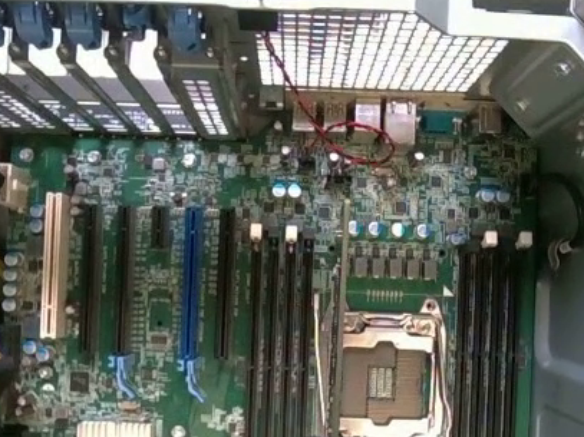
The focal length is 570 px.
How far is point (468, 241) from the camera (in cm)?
33.8
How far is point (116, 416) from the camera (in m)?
0.340
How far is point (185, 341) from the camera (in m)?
0.332
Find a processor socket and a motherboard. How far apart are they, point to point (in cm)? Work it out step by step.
Processor socket: at (392, 351), depth ≈ 33.7 cm
Motherboard: at (207, 294), depth ≈ 34.1 cm
Gap across the image ≈ 11.6 cm
Depth gap = 34.1 − 33.7 = 0.4 cm
Straight-line distance = √(gap across the image² + depth gap²) = √(11.6² + 0.4²) = 11.6 cm
